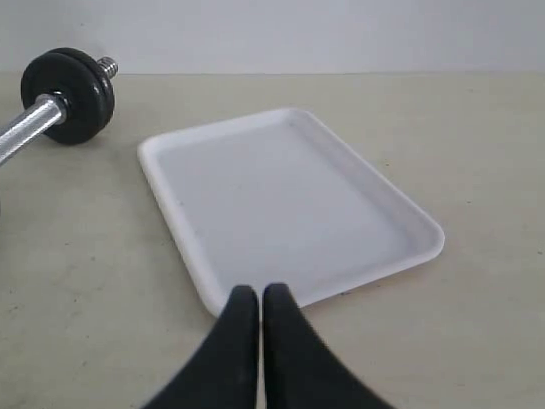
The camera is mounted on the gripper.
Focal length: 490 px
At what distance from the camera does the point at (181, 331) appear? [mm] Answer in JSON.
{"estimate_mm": 332}
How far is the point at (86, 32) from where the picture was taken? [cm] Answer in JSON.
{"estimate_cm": 62.7}
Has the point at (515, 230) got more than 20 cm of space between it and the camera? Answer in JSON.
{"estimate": true}
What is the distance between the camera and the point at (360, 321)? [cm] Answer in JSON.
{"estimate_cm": 34.1}
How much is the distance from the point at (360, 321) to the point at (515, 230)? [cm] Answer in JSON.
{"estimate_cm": 17.1}
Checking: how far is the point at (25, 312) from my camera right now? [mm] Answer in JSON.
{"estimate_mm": 343}
